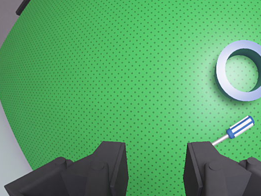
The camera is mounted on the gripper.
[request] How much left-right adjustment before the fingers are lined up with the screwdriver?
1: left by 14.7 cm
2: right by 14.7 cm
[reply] 2: right by 14.7 cm
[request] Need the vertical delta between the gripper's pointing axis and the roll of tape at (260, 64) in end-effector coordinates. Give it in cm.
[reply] up by 0.9 cm
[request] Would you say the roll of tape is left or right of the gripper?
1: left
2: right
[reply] 2: right
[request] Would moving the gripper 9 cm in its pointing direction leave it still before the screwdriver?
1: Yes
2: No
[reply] 1: Yes
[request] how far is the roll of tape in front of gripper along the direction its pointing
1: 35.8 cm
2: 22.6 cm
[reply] 2: 22.6 cm
